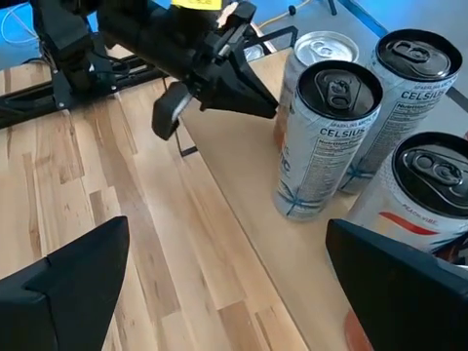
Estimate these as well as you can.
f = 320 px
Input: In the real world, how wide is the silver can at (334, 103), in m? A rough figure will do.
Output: 0.05 m
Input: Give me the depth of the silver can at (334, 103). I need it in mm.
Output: 202 mm
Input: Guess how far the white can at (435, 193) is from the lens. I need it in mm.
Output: 165 mm
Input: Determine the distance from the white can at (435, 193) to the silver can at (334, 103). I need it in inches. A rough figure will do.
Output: 3 in
